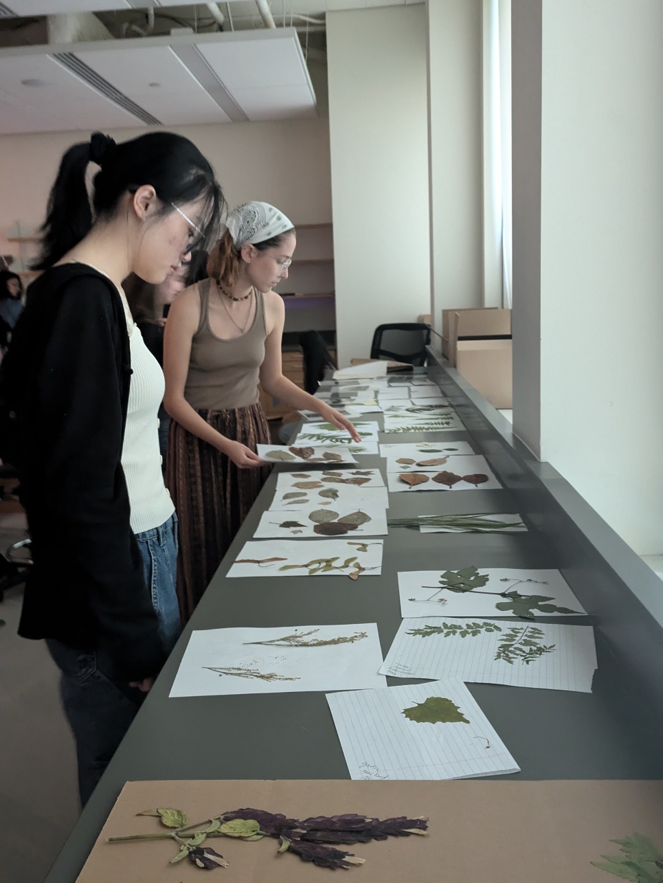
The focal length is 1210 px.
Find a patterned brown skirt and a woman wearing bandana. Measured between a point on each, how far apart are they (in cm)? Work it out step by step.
Patterned brown skirt: pixel (210, 495), depth ≈ 323.9 cm
Woman wearing bandana: pixel (227, 389), depth ≈ 325.2 cm
Difference in the image plane ≈ 28.4 cm
Depth difference = 325.2 − 323.9 = 1.3 cm
Straight-line distance = √(difference in the image plane² + depth difference²) = √(28.4² + 1.3²) = 28.4 cm
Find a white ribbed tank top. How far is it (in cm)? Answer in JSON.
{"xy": [145, 440], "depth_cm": 230.4}
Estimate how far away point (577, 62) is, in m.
2.501
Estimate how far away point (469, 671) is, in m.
2.050
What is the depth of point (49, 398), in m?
2.056
